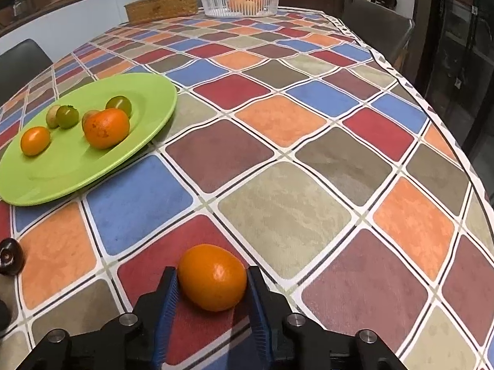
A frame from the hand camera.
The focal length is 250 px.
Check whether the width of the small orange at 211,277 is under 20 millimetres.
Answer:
No.
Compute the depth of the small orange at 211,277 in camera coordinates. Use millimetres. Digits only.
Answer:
105
